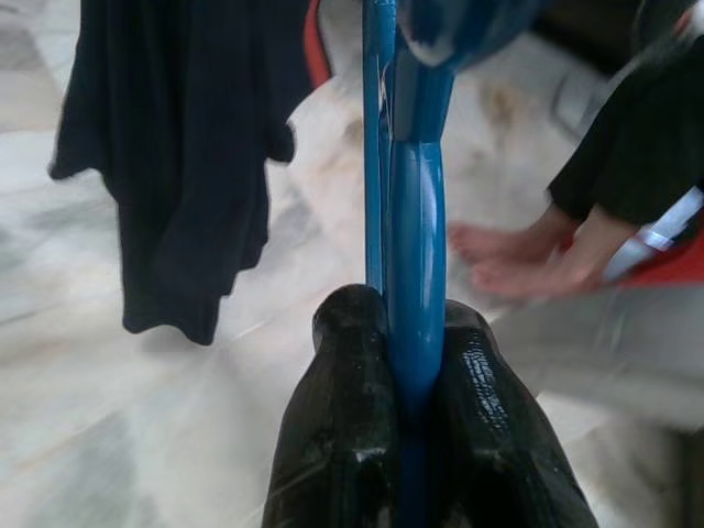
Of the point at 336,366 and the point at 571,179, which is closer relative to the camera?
the point at 336,366

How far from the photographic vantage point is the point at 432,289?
70 millimetres

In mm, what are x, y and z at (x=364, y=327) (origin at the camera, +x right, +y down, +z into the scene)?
(1, 10, 72)

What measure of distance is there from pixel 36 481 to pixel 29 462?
28 millimetres

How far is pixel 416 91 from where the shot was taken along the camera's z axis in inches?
2.42

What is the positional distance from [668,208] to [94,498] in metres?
0.942

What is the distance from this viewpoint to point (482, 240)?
0.979 meters

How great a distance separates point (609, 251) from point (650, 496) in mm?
529

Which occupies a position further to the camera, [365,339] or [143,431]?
[143,431]

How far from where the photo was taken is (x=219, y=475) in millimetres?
680

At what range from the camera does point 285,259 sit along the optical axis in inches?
33.68

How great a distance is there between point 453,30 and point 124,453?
2.514 feet

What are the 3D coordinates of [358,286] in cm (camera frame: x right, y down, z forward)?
(-0.1, 0.4, 8.5)

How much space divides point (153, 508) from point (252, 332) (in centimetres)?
29.4

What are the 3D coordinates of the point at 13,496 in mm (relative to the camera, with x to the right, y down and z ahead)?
(-473, 317, 603)

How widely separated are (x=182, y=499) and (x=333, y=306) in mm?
719

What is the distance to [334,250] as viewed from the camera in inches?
35.29

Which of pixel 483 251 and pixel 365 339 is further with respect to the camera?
pixel 483 251

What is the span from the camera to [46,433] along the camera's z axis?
0.639m

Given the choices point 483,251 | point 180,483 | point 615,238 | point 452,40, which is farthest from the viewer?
point 483,251

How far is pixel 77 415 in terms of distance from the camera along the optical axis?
2.160 ft

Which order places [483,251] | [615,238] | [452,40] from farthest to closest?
[483,251] > [615,238] > [452,40]

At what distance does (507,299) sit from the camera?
97.4 cm
